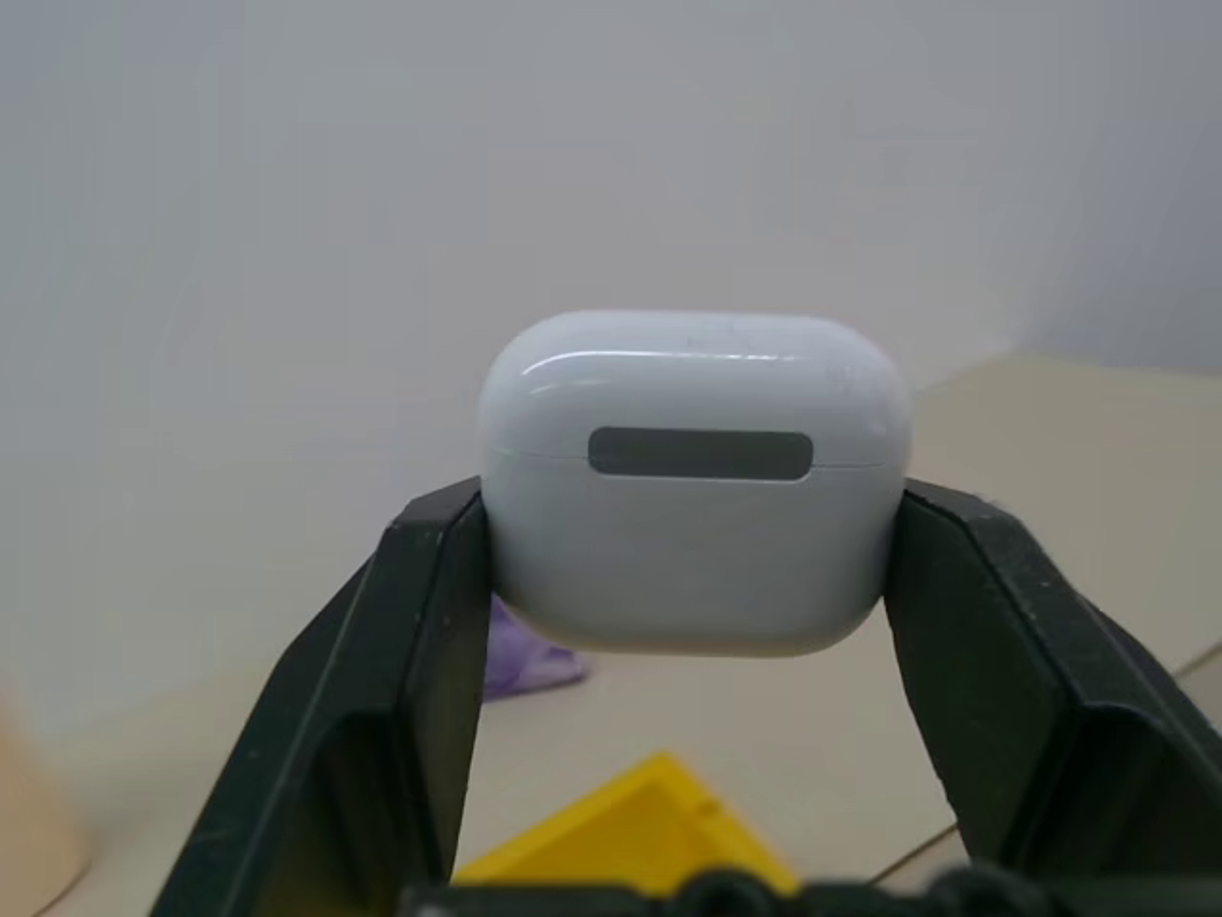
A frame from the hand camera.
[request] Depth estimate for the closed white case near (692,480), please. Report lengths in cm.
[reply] 8.4
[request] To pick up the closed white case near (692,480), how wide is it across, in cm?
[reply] 4.8
